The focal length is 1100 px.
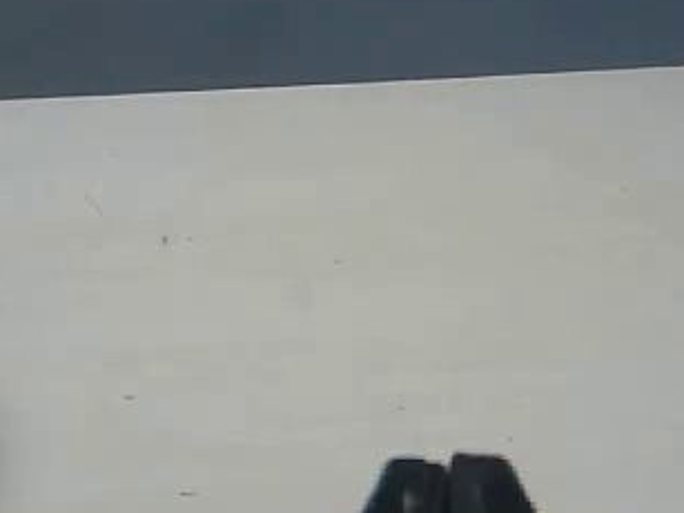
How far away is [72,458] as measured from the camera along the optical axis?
15.59 inches

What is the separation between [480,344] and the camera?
0.435 meters

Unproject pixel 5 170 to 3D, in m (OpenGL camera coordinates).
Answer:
(-0.168, 0.043, -0.576)

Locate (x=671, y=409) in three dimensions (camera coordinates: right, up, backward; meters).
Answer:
(0.122, -0.057, -0.397)

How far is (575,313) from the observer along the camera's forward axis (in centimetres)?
45.0

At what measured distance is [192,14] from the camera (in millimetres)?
764

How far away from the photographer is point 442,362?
42.7 centimetres

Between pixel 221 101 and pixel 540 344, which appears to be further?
pixel 221 101

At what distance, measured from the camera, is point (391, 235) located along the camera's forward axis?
50.6 centimetres

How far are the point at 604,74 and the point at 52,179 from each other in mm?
320

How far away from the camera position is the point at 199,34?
30.36 inches

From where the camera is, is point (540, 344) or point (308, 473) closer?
point (308, 473)

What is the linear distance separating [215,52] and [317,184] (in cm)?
26.2

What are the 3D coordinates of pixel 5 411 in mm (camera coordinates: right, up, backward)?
(-122, -56, -419)

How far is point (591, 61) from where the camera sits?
2.634 ft

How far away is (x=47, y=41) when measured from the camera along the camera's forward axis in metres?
0.767

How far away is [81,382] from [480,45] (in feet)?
1.500

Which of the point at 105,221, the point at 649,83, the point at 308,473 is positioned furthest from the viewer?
the point at 649,83

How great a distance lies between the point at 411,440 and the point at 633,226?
17.7 centimetres

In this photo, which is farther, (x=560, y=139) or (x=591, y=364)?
(x=560, y=139)

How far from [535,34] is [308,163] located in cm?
29.3

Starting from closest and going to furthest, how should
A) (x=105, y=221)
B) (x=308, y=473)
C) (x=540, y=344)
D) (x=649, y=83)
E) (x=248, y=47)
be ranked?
(x=308, y=473) < (x=540, y=344) < (x=105, y=221) < (x=649, y=83) < (x=248, y=47)

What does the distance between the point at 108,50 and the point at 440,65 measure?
23.1 centimetres
